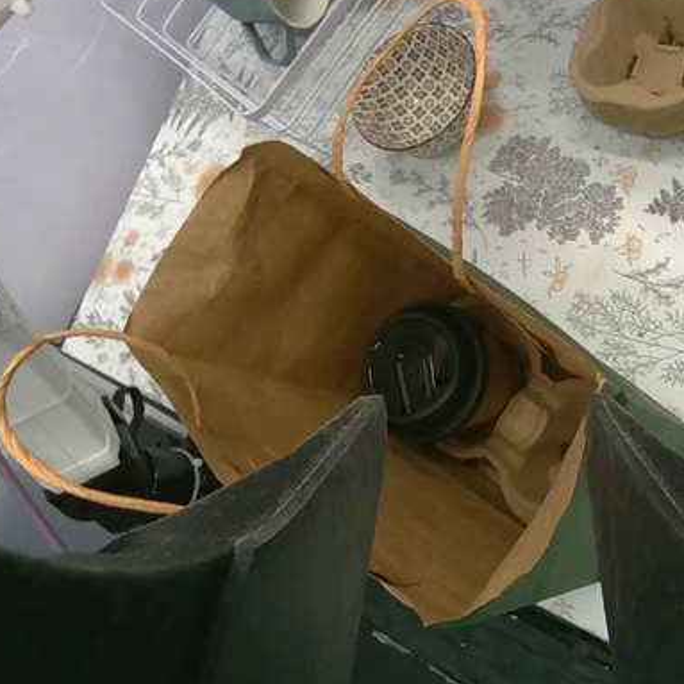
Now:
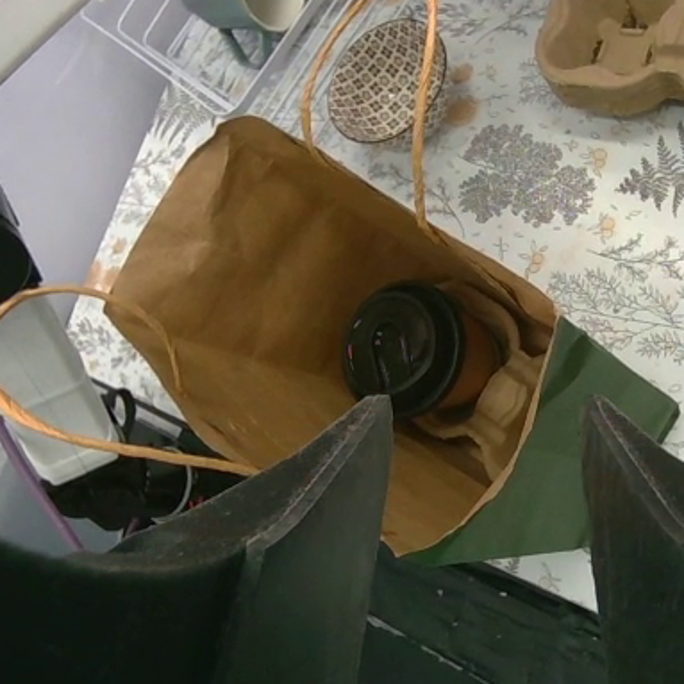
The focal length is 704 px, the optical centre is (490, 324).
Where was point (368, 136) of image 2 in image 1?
[392, 142]
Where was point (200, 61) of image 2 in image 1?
[220, 53]
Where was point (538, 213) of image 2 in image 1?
[563, 229]
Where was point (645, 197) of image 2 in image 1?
[675, 219]
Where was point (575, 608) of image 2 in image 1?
[587, 635]
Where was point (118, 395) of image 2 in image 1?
[127, 392]
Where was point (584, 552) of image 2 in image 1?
[599, 581]
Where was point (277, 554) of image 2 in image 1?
on the gripper
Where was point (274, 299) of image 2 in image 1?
[296, 316]
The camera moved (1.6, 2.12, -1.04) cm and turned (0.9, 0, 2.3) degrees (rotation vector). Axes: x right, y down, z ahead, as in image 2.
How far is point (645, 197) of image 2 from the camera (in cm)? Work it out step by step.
In image 1: (675, 219)
Lens distortion: small
Without the rotation = (675, 219) rotated by (-0.9, 0, -2.3) degrees = (670, 223)
Shift in y = 223 - 197 = 26 px
Pixels from centre = 223 - 324 = -101 px
Depth = (focal length × move down - pixels from centre × move ahead) / shift = (704 × 2.12 - (-101) × (-1.04)) / 26 = (1492.48 - 105.04) / 26 = 1387.44 / 26 = 53.4 cm
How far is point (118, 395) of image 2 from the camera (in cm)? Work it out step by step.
In image 1: (127, 392)
Lens distortion: small
Without the rotation = (127, 392) rotated by (-0.9, 0, -2.3) degrees = (130, 418)
Shift in y = 418 - 395 = 23 px
Pixels from centre = 418 - 324 = 94 px
Depth = (focal length × move down - pixels from centre × move ahead) / shift = (704 × 2.12 - 94 × (-1.04)) / 23 = (1492.48 - (-97.76)) / 23 = 1590.24 / 23 = 69.1 cm
